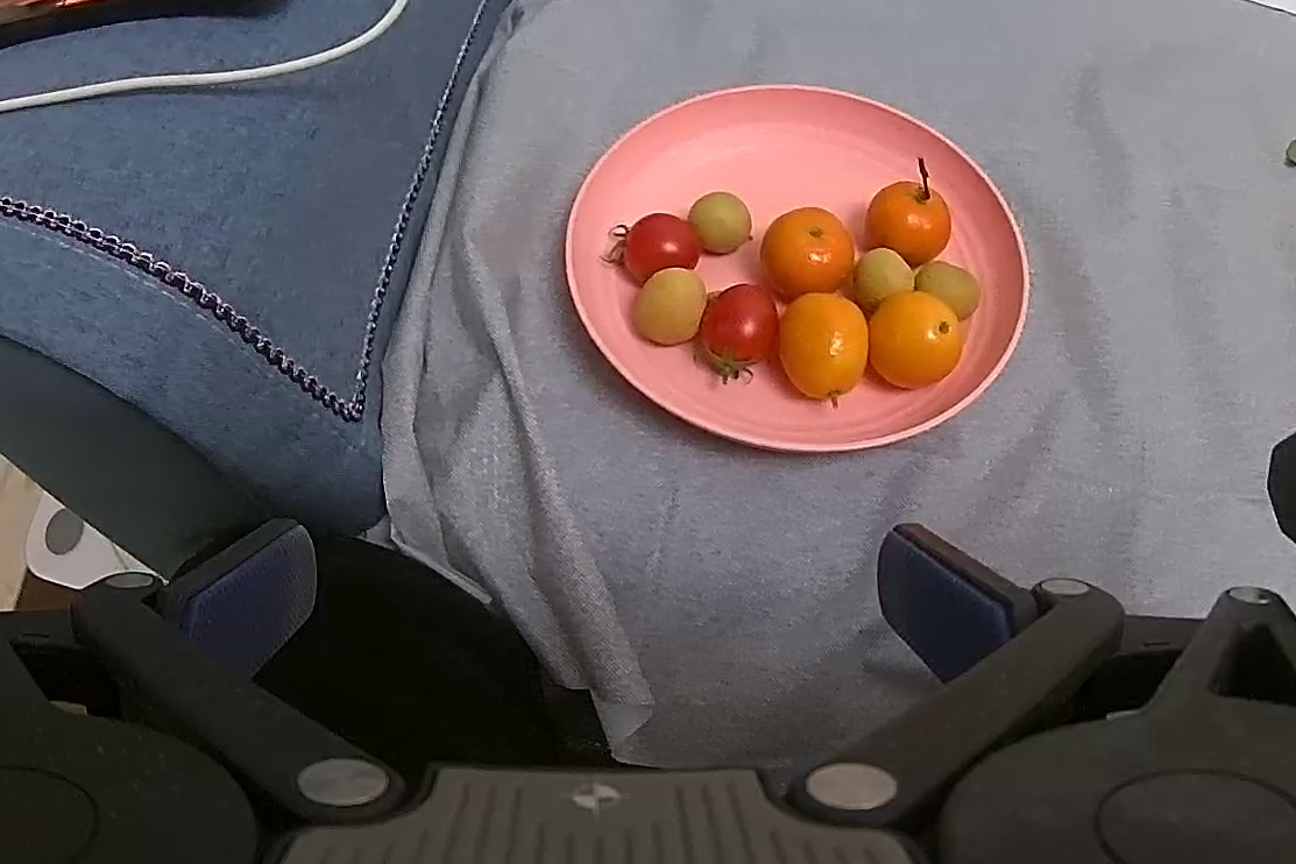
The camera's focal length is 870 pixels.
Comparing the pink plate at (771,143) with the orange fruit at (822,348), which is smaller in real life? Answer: orange fruit
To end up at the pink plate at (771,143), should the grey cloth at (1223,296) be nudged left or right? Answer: left
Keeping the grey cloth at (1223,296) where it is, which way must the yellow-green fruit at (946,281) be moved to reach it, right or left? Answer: right
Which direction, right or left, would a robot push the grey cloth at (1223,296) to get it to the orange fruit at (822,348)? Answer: left
